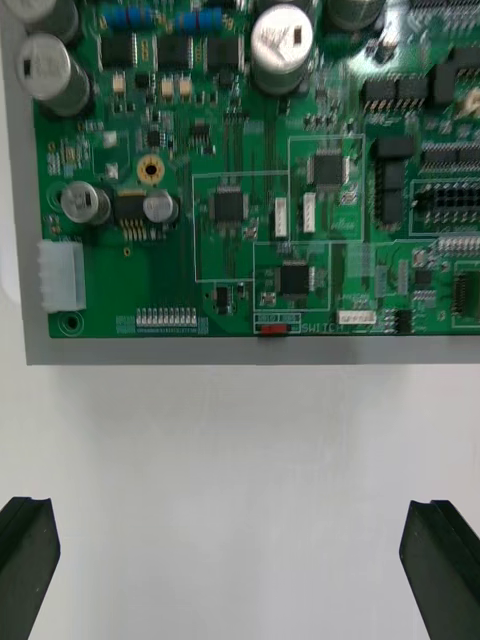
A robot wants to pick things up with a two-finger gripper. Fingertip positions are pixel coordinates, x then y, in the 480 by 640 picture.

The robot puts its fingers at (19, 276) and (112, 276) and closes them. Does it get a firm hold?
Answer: Yes

